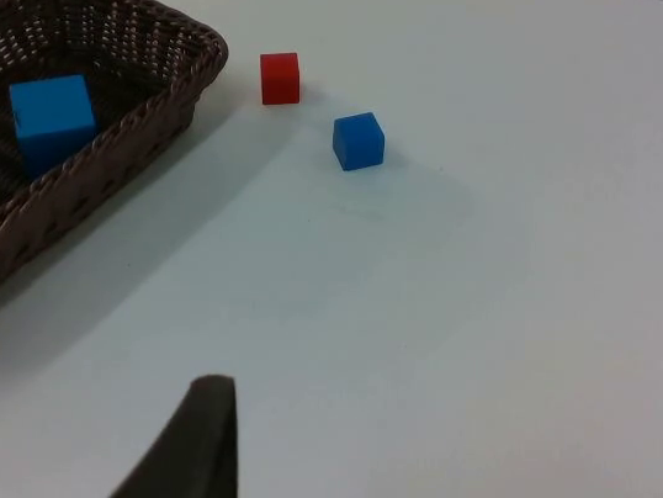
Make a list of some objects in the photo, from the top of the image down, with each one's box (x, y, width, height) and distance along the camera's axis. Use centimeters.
- red cube: [260, 53, 41, 52]; 56.9 cm
- blue cube: [10, 75, 87, 104]; 47.8 cm
- blue cube: [333, 112, 51, 59]; 52.0 cm

